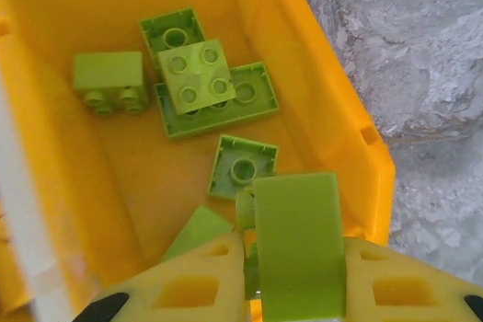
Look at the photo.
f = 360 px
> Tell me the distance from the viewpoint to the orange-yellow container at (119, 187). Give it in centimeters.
Roughly 19.0 cm from the viewpoint.
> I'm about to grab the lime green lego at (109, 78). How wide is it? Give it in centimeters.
3.2 cm
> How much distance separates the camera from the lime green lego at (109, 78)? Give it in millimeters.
Looks like 175 mm.
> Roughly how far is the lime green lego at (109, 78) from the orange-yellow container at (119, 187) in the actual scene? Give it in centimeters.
Somewhere around 5.8 cm.
